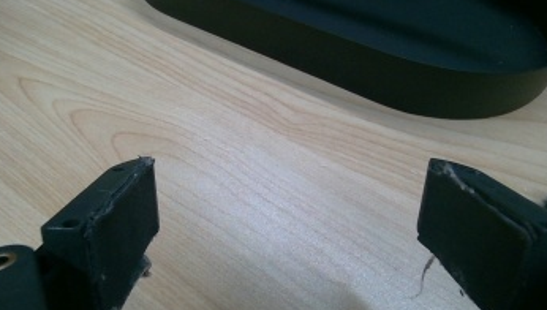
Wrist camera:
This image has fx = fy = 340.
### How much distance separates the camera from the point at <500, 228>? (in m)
0.070

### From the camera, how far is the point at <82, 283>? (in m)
0.063

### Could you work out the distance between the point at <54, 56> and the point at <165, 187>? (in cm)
12.2

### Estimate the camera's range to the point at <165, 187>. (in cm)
14.8

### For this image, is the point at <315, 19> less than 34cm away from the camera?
Yes.

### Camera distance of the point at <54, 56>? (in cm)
20.0

